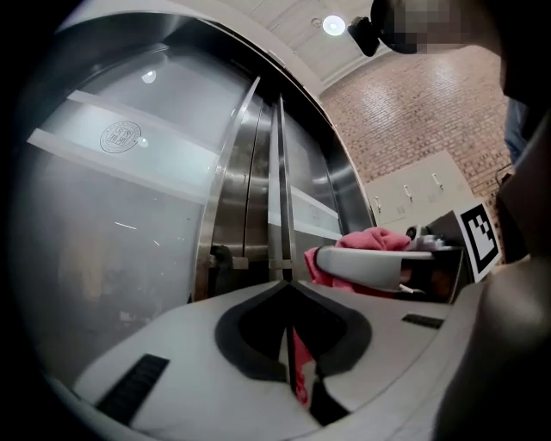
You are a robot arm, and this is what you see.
Depth-wise, which is further back, pixel (318, 219) or pixel (382, 211)?
=> pixel (382, 211)
For this image, determine the depth of pixel (258, 129).
=> 23.2 inches
Pick the nearer of pixel (325, 290) and pixel (363, 136).
=> pixel (325, 290)
Please estimate how far pixel (274, 201) lies from pixel (258, 129).
=> 16.0 inches
